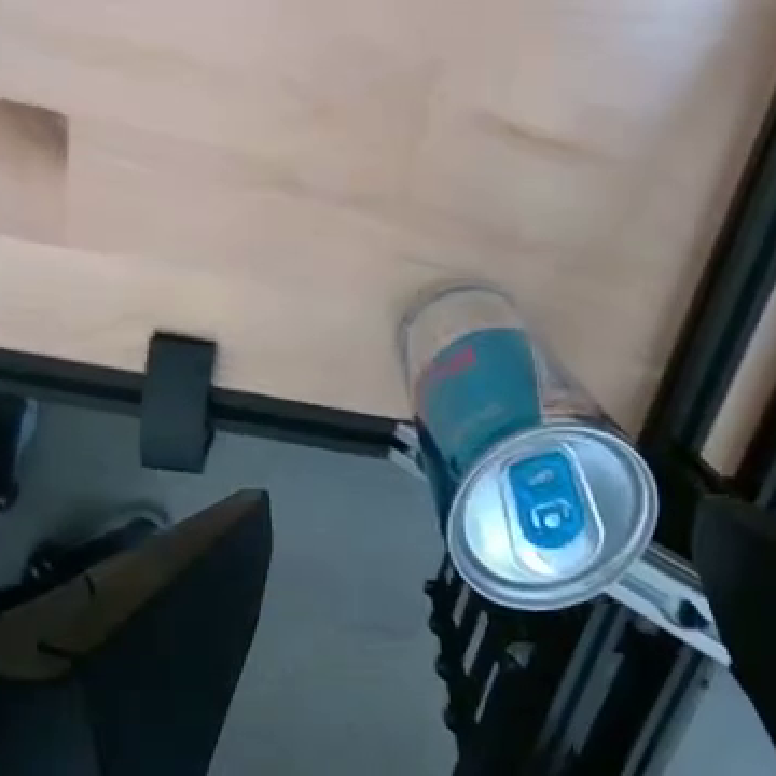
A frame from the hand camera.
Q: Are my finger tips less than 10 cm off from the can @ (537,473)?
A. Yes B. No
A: A. Yes
